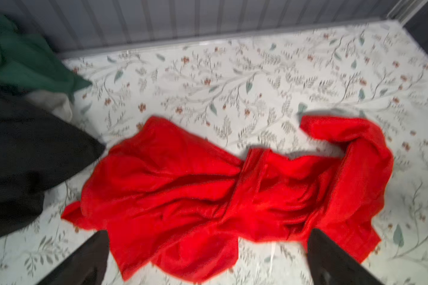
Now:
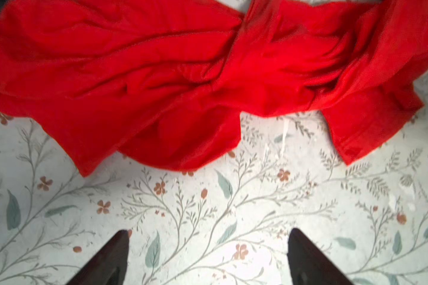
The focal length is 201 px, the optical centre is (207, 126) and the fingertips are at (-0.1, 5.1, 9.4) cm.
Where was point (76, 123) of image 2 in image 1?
[124, 238]
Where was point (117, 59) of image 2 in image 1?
[158, 197]
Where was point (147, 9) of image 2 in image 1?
[180, 159]
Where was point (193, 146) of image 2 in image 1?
[202, 262]
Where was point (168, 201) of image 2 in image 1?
out of view
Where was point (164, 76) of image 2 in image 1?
[187, 212]
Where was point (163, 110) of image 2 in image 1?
[184, 235]
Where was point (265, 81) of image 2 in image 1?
[256, 216]
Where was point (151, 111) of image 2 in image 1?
[177, 235]
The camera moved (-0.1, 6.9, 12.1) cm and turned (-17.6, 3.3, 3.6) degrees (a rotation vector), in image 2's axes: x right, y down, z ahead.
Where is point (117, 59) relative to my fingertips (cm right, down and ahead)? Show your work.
Same point in image 1: (158, 197)
Lens distortion: small, but non-square pixels can throw off triangulation
Depth ~ 19.2 cm
Right of the camera ~ -8.6 cm
Down from the camera ~ -6.0 cm
Offset = (right, down, depth) - fingertips = (-8.6, -6.0, 19.2) - (-0.1, 5.1, 9.4) = (-8.5, -11.1, 9.8) cm
Is that point where the fingertips would close? no
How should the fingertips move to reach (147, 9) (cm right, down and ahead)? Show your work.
Same point in image 1: (180, 159)
Lens distortion: small, but non-square pixels can throw off triangulation
Depth ~ 21.5 cm
Right of the camera ~ -6.4 cm
Down from the camera ~ -11.7 cm
Offset = (right, down, depth) - fingertips = (-6.4, -11.7, 21.5) - (-0.1, 5.1, 9.4) = (-6.3, -16.8, 12.1) cm
Is that point where the fingertips would close? no
